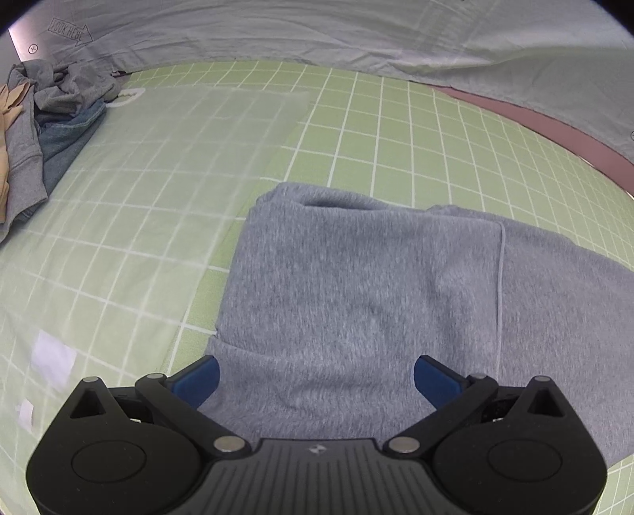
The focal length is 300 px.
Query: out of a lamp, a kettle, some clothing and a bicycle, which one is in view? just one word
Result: clothing
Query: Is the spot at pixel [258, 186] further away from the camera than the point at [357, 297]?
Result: Yes
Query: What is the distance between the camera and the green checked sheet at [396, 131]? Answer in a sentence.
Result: The green checked sheet at [396, 131] appears at a camera distance of 29.5 cm.
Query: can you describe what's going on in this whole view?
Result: a black gripper with blue pads is held over a folded grey piece of clothing on a green surface with white grid lines. a clear plastic sheet or bag lies to the left, with a small pile of clothes behind it. pale grey fabric runs along the back.
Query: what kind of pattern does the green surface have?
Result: it has a grid of white lines.
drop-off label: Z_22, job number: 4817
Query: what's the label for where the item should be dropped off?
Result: the drop-off label is Z_22.
